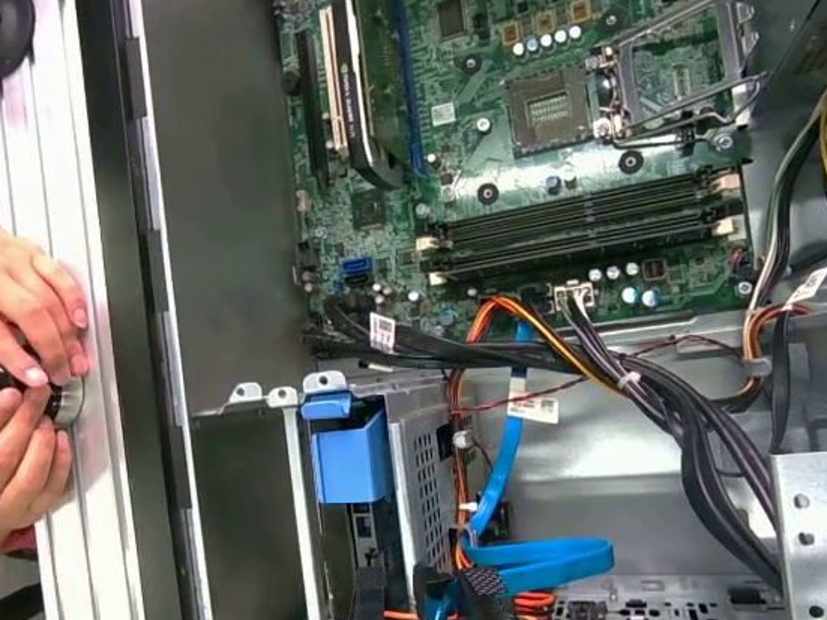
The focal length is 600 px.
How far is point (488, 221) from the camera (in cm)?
32.9
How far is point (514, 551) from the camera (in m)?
0.239
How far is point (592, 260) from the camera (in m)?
0.311
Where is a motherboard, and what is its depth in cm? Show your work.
Pixel: (536, 149)
Edges: (294, 168), (740, 168)
Size in pixels = 740 − 294 = 446 px
Real size ≈ 24.8 cm
Depth = focal length × real size ÷ size in pixels = 600 × 24.8 ÷ 446 = 33.4 cm
